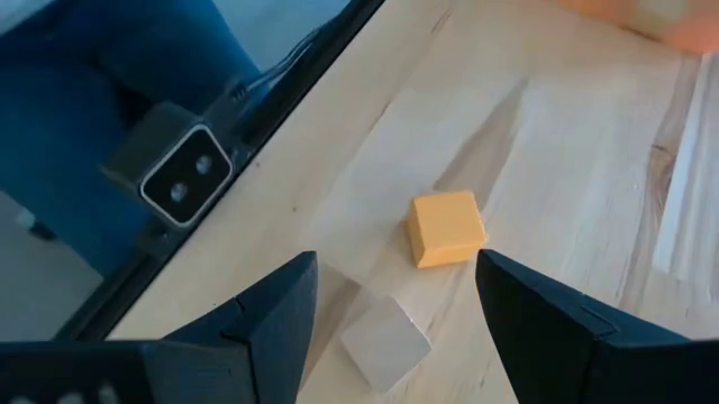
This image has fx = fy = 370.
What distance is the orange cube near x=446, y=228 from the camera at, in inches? 6.8
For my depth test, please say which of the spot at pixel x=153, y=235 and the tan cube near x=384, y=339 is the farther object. spot at pixel x=153, y=235
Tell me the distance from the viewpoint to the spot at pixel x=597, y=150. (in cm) 22.8
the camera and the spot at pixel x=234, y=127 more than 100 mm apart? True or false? true
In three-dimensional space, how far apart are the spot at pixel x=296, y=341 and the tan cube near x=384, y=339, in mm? 76
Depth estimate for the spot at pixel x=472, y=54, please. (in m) 0.259
